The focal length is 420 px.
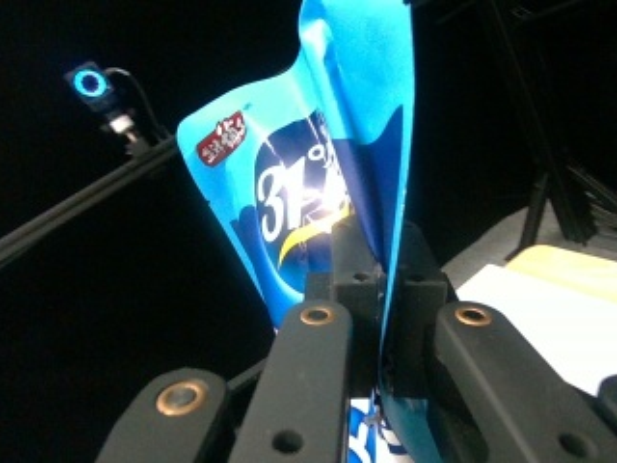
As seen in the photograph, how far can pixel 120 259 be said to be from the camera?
3.440 feet

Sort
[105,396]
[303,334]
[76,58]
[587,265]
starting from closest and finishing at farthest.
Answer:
[303,334] → [587,265] → [76,58] → [105,396]

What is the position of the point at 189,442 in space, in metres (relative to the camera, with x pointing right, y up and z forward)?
(-0.014, -0.025, 0.050)

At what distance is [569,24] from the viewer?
40.74 inches

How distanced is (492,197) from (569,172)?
274mm

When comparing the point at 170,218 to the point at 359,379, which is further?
the point at 170,218

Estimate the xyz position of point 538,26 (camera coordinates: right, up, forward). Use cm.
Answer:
(63.7, 56.8, 112.0)

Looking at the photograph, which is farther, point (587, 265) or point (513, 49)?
point (513, 49)

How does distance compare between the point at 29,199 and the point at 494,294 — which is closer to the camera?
the point at 494,294

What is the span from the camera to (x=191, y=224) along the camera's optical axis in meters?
1.084

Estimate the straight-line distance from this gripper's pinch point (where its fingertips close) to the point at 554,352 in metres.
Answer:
0.384

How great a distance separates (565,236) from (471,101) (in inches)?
22.86

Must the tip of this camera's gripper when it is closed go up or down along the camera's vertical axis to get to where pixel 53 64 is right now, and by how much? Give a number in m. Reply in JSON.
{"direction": "up", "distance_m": 0.368}

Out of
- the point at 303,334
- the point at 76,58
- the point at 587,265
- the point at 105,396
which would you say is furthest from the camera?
the point at 105,396

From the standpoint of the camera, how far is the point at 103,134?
984 mm

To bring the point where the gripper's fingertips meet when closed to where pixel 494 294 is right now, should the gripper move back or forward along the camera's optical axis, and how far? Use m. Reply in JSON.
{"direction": "forward", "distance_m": 0.402}

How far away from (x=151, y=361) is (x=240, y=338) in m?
0.236

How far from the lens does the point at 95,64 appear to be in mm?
936

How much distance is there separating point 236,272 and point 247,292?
0.065 meters

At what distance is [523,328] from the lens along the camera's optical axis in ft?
1.455

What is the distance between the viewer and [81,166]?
0.983 meters

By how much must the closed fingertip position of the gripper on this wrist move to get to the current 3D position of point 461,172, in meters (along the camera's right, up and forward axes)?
(0.529, 0.215, 1.345)

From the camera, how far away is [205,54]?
3.352 feet

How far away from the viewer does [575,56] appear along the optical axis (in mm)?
1082

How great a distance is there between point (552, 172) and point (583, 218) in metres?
0.210

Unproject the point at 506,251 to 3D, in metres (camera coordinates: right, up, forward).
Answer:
(0.697, -0.071, 1.442)

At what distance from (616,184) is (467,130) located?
48.5cm
